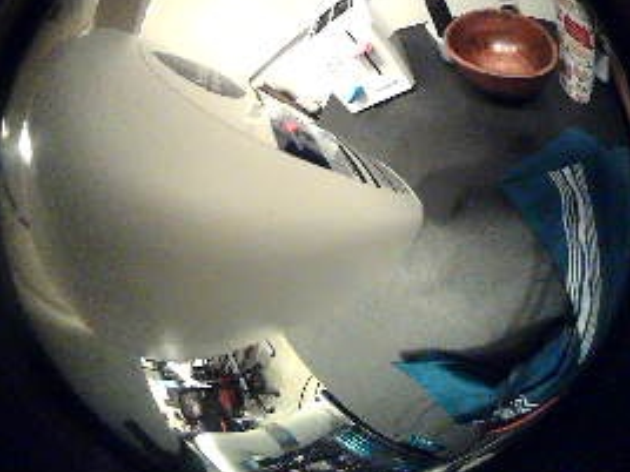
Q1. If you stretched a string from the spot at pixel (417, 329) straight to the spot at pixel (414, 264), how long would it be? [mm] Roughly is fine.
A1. 97 mm

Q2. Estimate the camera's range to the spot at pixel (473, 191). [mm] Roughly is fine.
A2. 178 mm

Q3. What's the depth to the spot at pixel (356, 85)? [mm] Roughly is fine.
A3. 257 mm

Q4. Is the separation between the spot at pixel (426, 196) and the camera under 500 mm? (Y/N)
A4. Y

